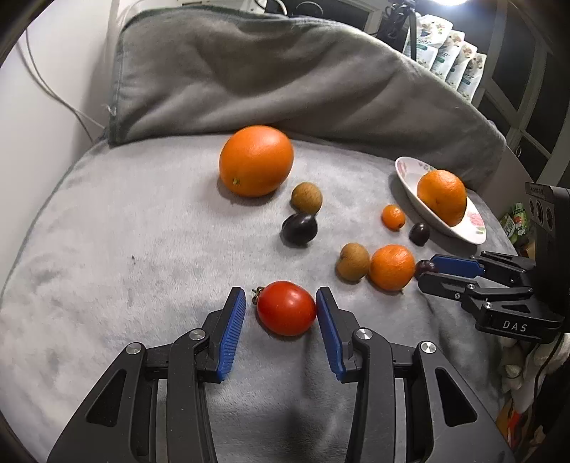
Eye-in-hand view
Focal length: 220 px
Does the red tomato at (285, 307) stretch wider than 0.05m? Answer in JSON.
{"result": false}

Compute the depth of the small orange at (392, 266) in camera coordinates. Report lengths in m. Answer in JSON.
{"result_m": 0.144}

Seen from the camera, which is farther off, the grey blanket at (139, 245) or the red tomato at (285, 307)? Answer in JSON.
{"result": "grey blanket"}

